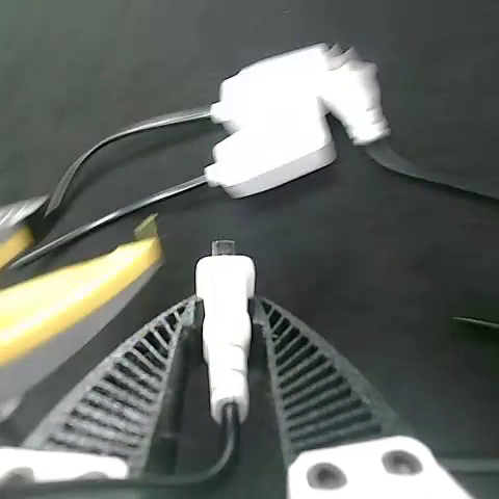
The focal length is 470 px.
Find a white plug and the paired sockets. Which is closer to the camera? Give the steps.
White plug: pixel (226, 282), depth ~ 13.1 cm
Paired sockets: pixel (281, 119), depth ~ 22.9 cm
Compare the depths: 13.1 < 22.9
Answer: white plug
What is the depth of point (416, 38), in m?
0.242
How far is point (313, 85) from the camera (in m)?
0.233
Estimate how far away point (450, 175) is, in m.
0.215
